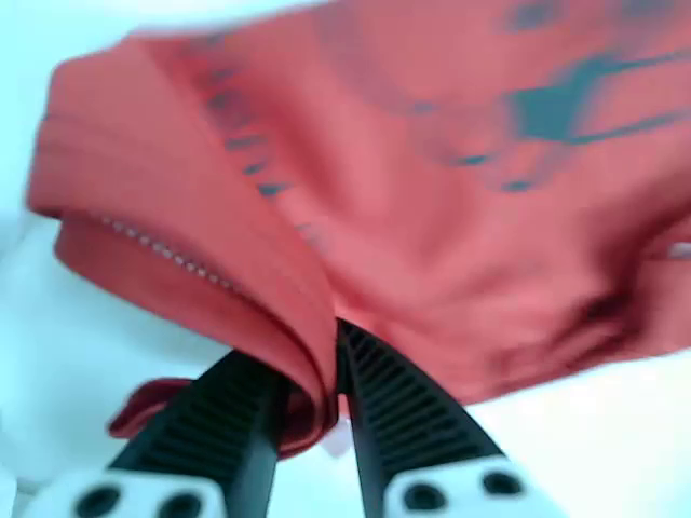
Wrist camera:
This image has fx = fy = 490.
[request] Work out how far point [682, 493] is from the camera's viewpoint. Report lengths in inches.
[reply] 9.6 inches
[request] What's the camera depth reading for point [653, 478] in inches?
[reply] 9.3 inches
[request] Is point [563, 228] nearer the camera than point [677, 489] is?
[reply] yes
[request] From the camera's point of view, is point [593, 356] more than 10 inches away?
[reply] no
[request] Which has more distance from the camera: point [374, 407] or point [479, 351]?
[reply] point [479, 351]
